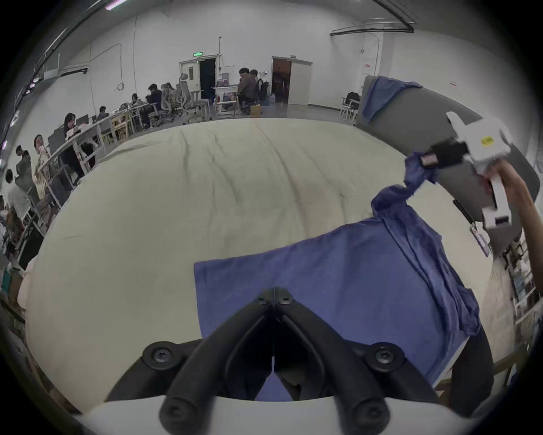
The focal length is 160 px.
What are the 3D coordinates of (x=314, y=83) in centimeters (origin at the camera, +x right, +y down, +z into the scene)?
(180.3, -575.8, 515.4)

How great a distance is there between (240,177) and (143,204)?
0.27 m

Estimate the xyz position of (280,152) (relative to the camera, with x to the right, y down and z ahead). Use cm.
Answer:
(3.3, -23.3, 54.6)

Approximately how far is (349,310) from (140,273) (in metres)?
0.35

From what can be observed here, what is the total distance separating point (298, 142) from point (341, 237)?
51.2cm

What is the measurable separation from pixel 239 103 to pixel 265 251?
13.543ft

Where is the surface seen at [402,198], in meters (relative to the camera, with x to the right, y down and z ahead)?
(0.306, -0.046, 0.295)

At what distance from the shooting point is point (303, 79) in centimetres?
499.1

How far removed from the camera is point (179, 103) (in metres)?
3.25

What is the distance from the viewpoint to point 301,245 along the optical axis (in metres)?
0.27

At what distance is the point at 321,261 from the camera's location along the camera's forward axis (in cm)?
25.1

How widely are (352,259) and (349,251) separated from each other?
1.5 centimetres

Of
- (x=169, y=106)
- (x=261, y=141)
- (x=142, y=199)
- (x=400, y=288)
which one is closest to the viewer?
(x=400, y=288)

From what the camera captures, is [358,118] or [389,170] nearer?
[389,170]

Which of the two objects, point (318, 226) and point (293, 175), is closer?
point (318, 226)

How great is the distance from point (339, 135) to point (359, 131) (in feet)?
1.40

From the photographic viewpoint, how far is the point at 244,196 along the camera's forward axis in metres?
0.36

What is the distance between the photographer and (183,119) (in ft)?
11.06

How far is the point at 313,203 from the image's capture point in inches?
14.17

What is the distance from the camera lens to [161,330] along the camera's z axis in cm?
15.6

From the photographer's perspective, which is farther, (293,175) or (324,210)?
(293,175)

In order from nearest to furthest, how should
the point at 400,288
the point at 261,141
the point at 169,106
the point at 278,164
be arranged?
the point at 400,288
the point at 278,164
the point at 261,141
the point at 169,106

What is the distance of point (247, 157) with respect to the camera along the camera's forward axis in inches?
19.95
